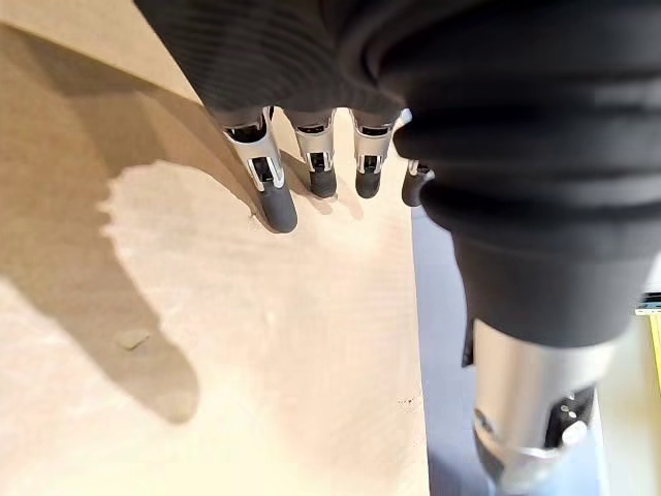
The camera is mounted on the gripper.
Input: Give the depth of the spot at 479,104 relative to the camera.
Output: The spot at 479,104 sits about 1.9 inches away.
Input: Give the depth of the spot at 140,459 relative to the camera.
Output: The spot at 140,459 sits about 3.3 inches away.
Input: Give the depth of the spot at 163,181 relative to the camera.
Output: The spot at 163,181 sits about 3.9 inches away.
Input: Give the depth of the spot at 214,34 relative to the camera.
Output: The spot at 214,34 sits about 2.5 inches away.
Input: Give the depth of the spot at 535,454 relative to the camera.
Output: The spot at 535,454 sits about 2.7 inches away.
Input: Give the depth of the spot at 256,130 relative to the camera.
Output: The spot at 256,130 sits about 4.1 inches away.
